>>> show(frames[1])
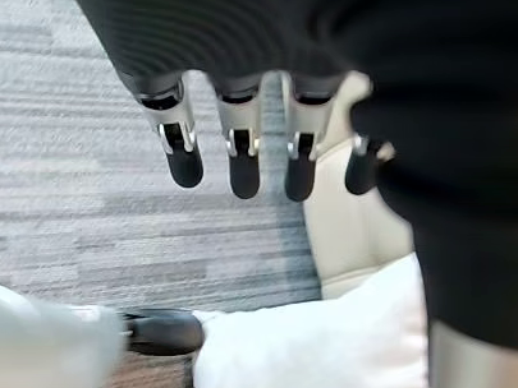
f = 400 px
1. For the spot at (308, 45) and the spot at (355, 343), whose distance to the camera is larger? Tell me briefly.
Looks like the spot at (355, 343).
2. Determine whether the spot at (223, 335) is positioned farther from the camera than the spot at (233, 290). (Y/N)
N
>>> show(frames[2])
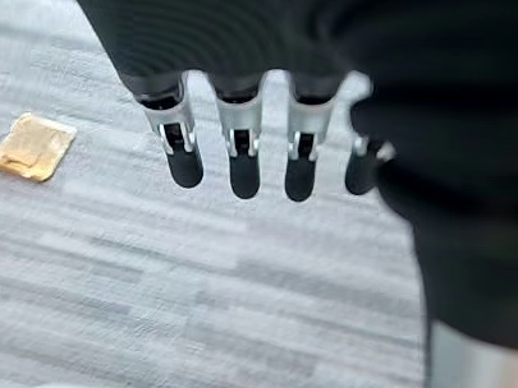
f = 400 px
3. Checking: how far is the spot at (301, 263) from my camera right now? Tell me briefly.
Somewhere near 622 mm.
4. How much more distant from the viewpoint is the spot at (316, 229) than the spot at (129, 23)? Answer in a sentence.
That's about 569 mm.
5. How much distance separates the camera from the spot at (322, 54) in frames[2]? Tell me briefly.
67 mm, roughly.
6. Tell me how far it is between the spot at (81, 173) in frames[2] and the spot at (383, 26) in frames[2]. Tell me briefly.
Roughly 730 mm.
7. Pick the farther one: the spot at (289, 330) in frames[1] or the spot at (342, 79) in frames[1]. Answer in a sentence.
The farther one is the spot at (289, 330) in frames[1].
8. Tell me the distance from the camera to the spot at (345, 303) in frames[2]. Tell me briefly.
586 mm, roughly.
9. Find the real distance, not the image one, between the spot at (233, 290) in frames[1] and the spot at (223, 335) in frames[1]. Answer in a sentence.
It comes to 117 mm.
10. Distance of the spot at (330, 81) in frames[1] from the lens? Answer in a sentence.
I'd say 103 mm.
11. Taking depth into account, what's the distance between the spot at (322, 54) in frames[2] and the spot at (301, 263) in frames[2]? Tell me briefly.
~573 mm
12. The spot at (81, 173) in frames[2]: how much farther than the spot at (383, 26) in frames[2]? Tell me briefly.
Close to 664 mm.
